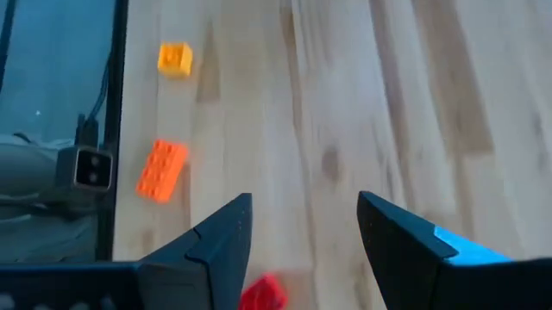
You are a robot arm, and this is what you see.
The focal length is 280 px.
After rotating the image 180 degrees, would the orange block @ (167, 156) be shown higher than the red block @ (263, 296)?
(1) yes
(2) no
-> 2
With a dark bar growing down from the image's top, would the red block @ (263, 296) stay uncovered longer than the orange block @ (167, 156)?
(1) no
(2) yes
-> 2
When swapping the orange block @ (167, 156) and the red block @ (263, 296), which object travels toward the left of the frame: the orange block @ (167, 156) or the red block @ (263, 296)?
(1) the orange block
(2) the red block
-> 2
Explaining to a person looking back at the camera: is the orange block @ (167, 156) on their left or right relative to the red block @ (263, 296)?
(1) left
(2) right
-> 2
